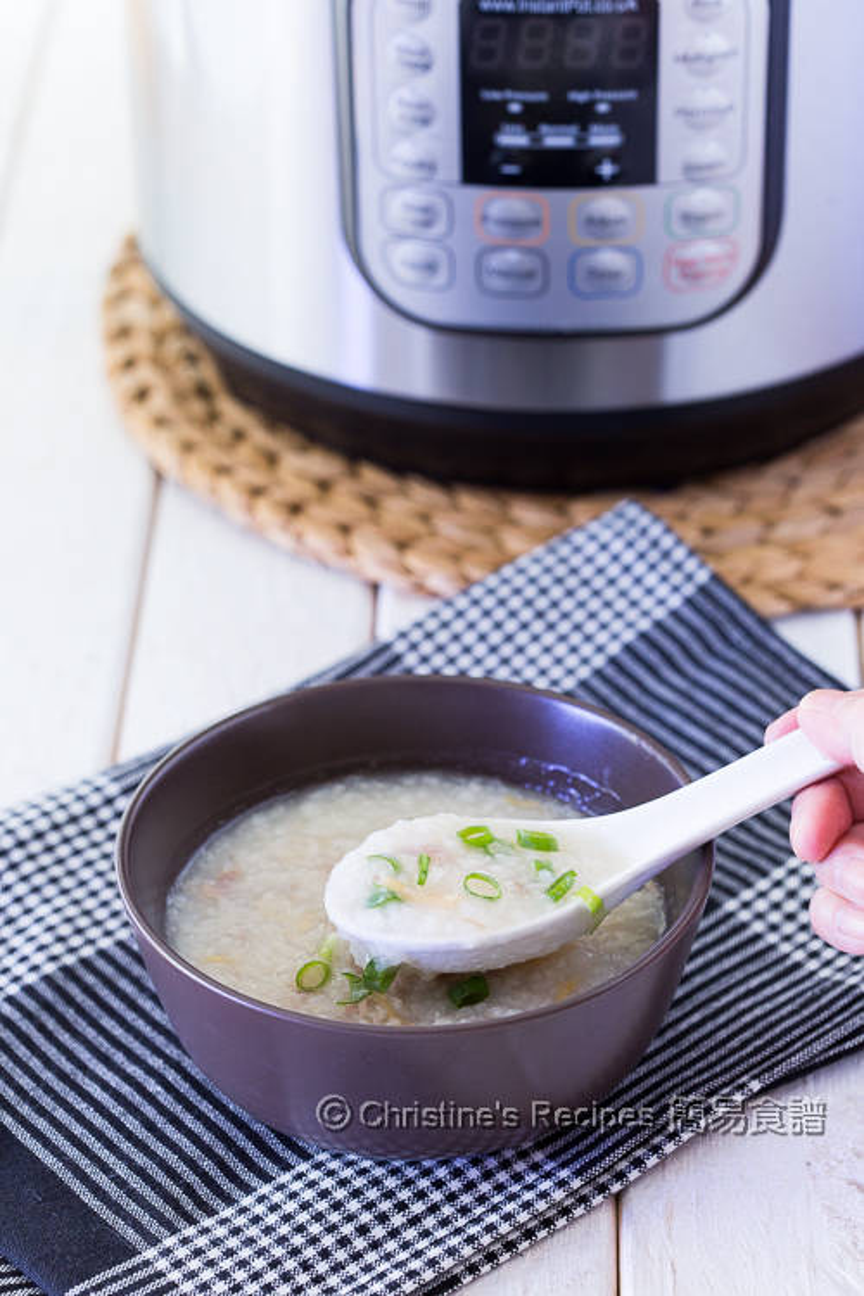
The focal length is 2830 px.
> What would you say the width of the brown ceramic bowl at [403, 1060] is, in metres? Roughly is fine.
Roughly 0.13 m.
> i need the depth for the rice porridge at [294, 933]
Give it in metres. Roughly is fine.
Roughly 0.69 m.
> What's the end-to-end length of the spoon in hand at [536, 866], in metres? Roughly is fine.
Roughly 0.13 m.
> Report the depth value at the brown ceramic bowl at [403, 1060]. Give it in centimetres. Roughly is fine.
Roughly 64 cm.
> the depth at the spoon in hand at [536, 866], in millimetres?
Roughly 683 mm.
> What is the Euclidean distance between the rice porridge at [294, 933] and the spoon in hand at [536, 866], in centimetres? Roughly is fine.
Roughly 6 cm.
